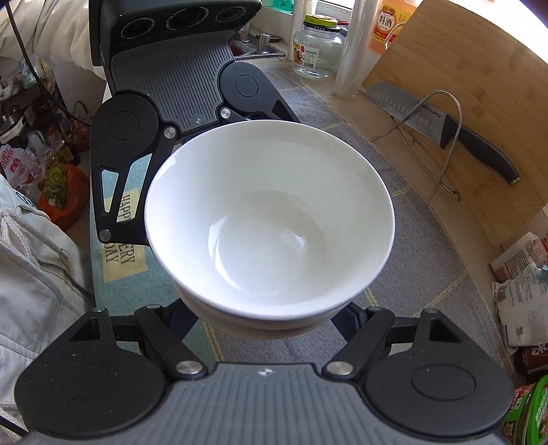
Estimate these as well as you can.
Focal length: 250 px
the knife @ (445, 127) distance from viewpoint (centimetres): 25.2
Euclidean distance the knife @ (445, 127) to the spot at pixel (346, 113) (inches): 7.9
